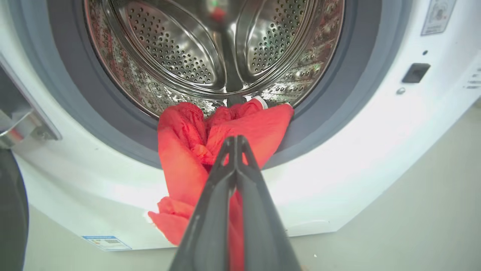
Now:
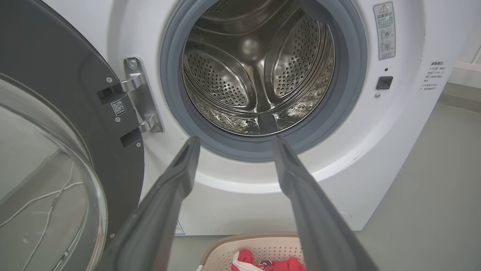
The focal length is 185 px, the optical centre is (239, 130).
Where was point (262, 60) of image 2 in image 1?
[233, 24]
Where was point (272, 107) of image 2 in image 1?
[244, 86]
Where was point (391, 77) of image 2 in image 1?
[427, 66]
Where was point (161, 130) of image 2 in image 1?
[54, 136]
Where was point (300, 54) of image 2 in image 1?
[282, 20]
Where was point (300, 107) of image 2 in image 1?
[278, 90]
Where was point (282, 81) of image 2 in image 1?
[257, 54]
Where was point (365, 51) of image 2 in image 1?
[406, 17]
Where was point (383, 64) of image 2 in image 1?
[422, 44]
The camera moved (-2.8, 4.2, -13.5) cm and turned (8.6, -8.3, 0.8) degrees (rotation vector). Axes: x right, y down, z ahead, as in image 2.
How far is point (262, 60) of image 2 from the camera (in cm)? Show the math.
In image 1: (233, 24)
Lens distortion: small
Corrected for the turn = (233, 24) rotated by (-8.6, 8.3, -0.8) degrees = (258, 58)
Disparity in x = 258 − 262 = -4 px, too small to triangulate
Depth by eye ≈ 66.1 cm
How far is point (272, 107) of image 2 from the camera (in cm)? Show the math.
In image 1: (244, 86)
Lens distortion: small
Corrected for the turn = (244, 86) rotated by (-8.6, 8.3, -0.8) degrees = (270, 114)
Disparity in y = 114 − 107 = 7 px, too small to triangulate
Depth by eye ≈ 75.7 cm
